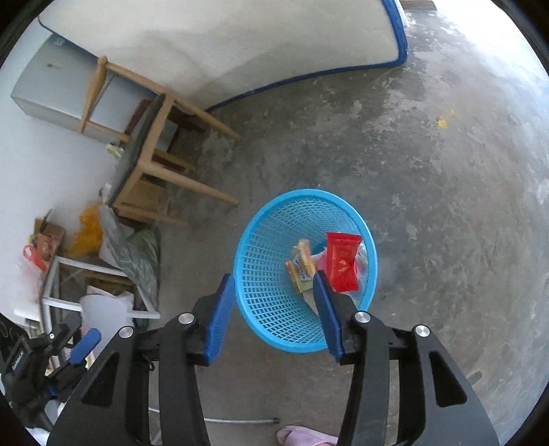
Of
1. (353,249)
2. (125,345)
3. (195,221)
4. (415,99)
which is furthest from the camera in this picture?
(195,221)

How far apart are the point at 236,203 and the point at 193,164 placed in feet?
1.808

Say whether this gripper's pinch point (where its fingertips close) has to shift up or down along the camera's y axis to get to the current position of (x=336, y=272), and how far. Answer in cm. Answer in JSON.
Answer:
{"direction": "down", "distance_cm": 4.1}

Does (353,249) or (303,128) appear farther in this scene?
(303,128)

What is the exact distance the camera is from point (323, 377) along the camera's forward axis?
0.423m

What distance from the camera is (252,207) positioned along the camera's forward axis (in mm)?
719

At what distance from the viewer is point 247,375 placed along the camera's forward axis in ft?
1.841

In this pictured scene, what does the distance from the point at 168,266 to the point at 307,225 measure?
911mm

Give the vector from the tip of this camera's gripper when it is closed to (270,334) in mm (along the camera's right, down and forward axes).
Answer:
(-3, 137, 180)

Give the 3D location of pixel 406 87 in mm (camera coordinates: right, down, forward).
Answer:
(409, -426, 441)

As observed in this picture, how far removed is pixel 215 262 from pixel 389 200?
0.632m

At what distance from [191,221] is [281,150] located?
552mm

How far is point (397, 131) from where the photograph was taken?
44.8cm

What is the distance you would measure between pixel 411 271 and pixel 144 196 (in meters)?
1.490

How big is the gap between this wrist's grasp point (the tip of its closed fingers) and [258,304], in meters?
0.266

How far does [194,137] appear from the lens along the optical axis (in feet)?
4.058

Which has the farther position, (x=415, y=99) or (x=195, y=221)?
(x=195, y=221)

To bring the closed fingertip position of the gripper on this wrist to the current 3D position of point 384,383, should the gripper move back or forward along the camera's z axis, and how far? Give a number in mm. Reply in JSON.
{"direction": "back", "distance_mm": 86}

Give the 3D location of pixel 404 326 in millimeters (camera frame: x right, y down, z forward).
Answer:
(282, 211, 349)

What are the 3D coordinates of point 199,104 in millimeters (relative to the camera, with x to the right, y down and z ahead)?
(-470, -794, 1146)

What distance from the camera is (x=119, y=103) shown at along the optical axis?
104.2cm

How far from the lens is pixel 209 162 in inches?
39.52

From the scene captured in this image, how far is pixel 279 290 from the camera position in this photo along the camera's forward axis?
0.425 metres

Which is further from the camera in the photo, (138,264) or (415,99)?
(138,264)

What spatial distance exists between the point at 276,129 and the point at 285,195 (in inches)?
20.05

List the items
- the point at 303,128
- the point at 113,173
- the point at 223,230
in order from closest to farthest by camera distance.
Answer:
the point at 303,128, the point at 223,230, the point at 113,173

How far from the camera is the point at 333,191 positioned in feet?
1.770
